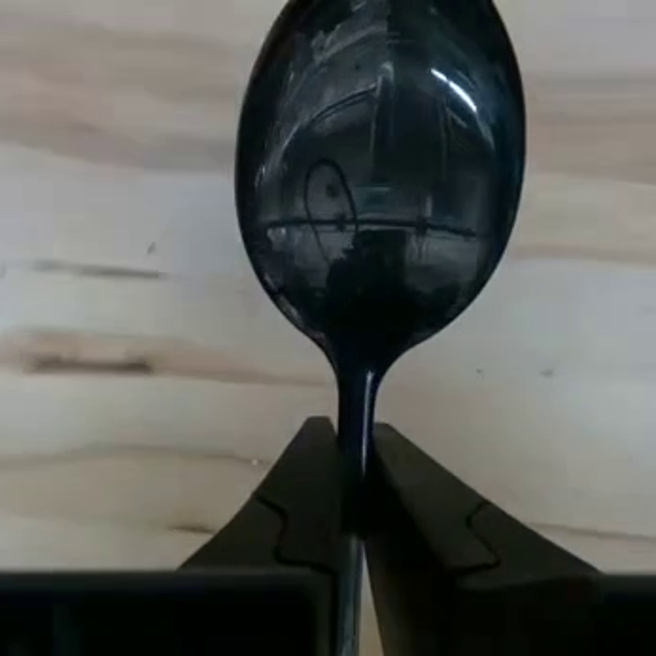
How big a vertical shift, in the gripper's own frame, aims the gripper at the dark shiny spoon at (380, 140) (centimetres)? Up by 5.2cm.
